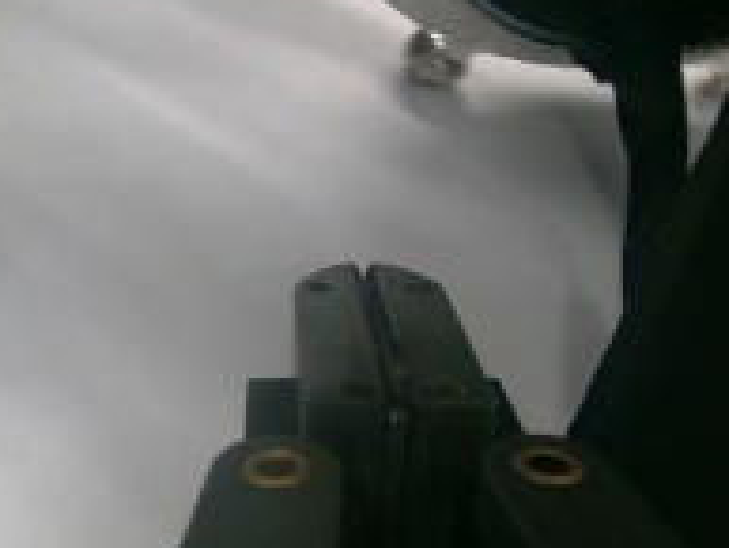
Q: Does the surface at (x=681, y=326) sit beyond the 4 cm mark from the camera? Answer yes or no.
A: yes
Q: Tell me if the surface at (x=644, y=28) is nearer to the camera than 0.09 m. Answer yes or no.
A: no
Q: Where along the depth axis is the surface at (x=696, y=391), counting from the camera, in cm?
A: The surface at (x=696, y=391) has a depth from the camera of 7.1 cm.
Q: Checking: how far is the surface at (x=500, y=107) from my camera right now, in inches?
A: The surface at (x=500, y=107) has a depth from the camera of 6.2 in.
